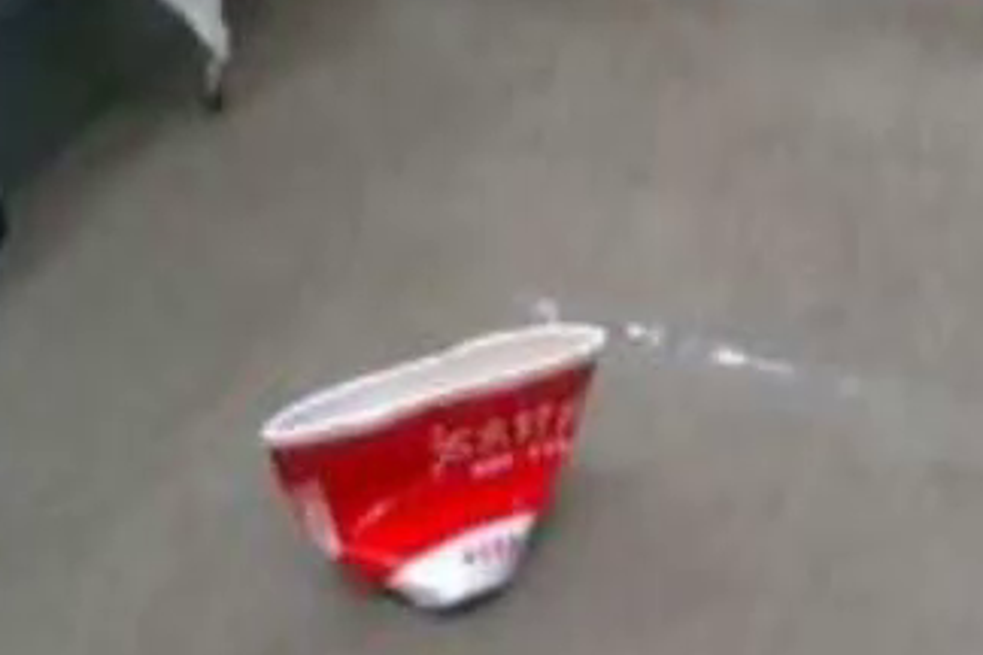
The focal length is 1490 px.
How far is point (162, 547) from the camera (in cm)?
73.9
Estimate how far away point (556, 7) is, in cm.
113.1
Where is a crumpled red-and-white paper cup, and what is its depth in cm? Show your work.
Location: (438, 456)
Endpoints: (302, 526), (576, 435)
Size in the image = sqrt((576 - 302)^2 + (526 - 435)^2) = 289 px
True size: about 13.3 cm
Distance = focal length * true size / size in the image = 1490 * 13.3 / 289 = 68.6 cm
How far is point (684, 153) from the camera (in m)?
0.957
